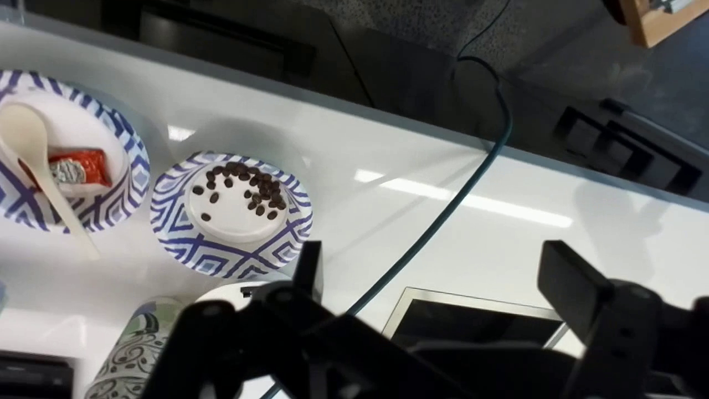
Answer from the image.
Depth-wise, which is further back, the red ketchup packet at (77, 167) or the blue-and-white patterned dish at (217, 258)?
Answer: the blue-and-white patterned dish
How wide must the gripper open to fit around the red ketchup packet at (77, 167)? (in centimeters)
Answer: approximately 3 cm
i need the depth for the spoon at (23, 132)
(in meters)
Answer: approximately 0.34 m
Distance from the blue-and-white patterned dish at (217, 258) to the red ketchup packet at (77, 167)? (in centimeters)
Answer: approximately 15 cm
